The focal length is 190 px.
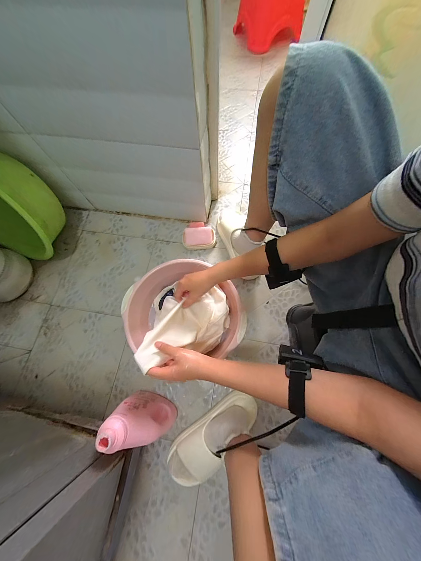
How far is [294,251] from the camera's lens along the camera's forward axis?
0.330 meters

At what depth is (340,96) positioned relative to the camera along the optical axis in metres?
0.220

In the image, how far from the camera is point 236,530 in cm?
24.5

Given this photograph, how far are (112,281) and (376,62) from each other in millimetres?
1082

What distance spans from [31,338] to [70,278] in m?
0.233

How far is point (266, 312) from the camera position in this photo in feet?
2.071

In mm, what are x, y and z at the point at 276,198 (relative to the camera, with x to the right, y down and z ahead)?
(112, -140, 330)

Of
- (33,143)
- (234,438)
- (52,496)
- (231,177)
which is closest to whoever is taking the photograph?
(52,496)

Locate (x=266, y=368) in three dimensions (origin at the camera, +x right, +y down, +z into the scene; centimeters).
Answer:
(9.3, 14.5, 31.8)

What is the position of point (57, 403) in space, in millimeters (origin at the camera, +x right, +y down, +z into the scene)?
(-459, 367, 577)

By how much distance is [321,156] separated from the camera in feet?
0.851

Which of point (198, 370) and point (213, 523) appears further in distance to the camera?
point (213, 523)

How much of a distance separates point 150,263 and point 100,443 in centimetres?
51.7

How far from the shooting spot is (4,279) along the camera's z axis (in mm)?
643

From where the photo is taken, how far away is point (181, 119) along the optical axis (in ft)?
1.363

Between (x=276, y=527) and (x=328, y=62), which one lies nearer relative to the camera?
(x=276, y=527)

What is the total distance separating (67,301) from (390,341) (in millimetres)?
863

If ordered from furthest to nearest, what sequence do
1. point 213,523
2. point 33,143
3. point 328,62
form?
point 33,143, point 213,523, point 328,62

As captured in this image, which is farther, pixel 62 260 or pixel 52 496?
pixel 62 260

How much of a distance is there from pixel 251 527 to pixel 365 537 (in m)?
0.130

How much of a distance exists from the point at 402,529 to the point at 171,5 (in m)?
0.639

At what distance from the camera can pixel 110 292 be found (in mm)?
686

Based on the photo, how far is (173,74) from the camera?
0.347 meters
